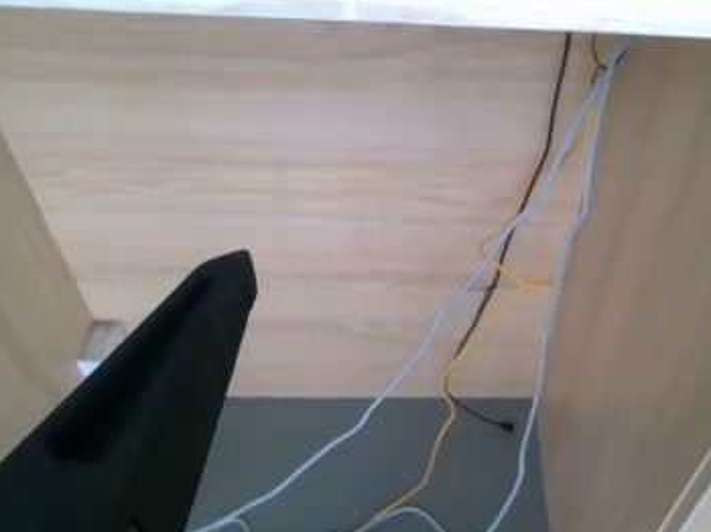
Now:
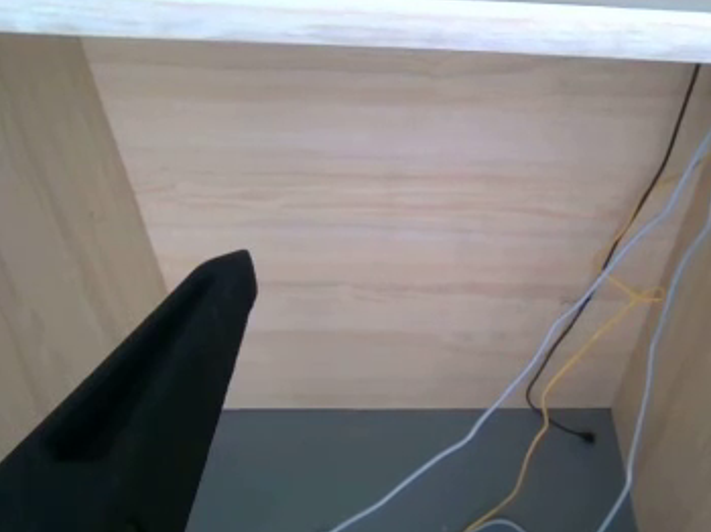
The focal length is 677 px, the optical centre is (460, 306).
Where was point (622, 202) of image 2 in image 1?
[511, 188]
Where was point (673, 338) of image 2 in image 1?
[569, 326]
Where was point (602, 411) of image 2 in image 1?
[522, 401]
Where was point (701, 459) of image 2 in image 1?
[586, 448]
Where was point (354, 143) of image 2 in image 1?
[234, 128]
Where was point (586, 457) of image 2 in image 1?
[501, 446]
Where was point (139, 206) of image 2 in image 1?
[30, 190]
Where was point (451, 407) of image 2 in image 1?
[371, 395]
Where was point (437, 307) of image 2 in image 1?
[342, 294]
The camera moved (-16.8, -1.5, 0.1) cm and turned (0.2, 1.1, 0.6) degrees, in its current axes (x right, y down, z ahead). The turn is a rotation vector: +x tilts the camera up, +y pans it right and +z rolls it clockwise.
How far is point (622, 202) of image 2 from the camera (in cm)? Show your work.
Same point in image 1: (511, 188)
Lens distortion: small
Without the rotation = (511, 188) rotated by (-0.2, -1.1, -0.6) degrees = (497, 190)
Disparity in x = 497 − 622 = -125 px
Pixels from centre = 497 − 460 = 37 px
Depth = (focal length × move right − pixels from centre × move ahead) / disparity = (677 × (-16.8) − 37 × 0.1) / (-125) = (-11373.6 − 3.7) / (-125) = -11377.3 / (-125) = 91.0 cm
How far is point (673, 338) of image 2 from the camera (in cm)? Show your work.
Same point in image 1: (569, 326)
Lens distortion: small
Without the rotation = (569, 326) rotated by (-0.2, -1.1, -0.6) degrees = (556, 327)
Disparity in x = 556 − 673 = -117 px
Pixels from centre = 556 − 460 = 96 px
Depth = (focal length × move right − pixels from centre × move ahead) / disparity = (677 × (-16.8) − 96 × 0.1) / (-117) = (-11373.6 − 9.6) / (-117) = -11383.2 / (-117) = 97.3 cm
